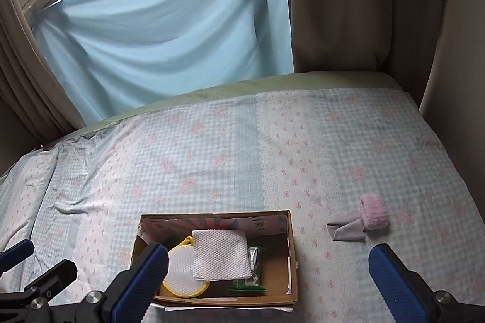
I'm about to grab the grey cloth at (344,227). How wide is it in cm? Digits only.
7.4

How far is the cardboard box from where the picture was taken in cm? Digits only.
47.6

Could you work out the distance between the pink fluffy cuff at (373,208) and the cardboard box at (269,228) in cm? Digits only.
21.9

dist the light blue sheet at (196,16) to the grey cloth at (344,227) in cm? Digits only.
96.3

